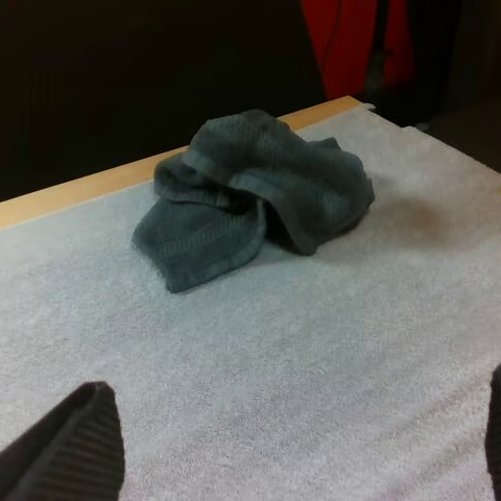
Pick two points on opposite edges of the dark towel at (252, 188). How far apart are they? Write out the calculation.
Actual size ≈ 25.1 cm
Edge pixels: (142, 220), (358, 159)
Size in the image = √((358 − 142)² + (220 − 159)²) = 224 px
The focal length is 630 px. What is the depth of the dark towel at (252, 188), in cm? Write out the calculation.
Distance from the camera = focal length × actual size / size in the image = 630 × 25.1 / 224 = 70.6 cm
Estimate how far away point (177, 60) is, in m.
1.073
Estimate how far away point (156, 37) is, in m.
1.025
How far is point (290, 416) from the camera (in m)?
0.519
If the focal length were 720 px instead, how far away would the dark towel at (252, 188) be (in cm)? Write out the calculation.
Distance from the camera = focal length × actual size / size in the image = 720 × 25.1 / 224 = 80.7 cm
